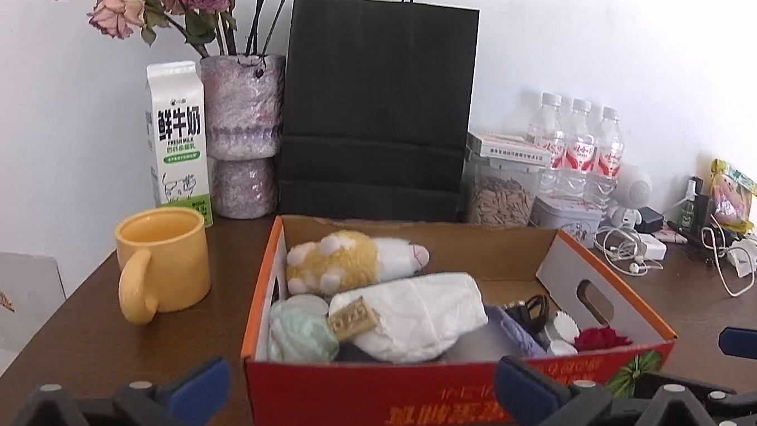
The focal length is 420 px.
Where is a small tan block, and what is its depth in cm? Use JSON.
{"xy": [353, 317], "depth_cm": 29.4}
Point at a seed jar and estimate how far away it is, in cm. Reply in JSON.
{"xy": [502, 192], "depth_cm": 57.9}
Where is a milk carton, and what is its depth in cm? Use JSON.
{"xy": [177, 142], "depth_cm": 49.2}
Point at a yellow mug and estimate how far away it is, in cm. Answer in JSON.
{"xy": [164, 264], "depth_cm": 35.3}
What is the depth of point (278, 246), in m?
0.384
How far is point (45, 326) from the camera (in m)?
0.327
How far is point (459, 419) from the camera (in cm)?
26.4
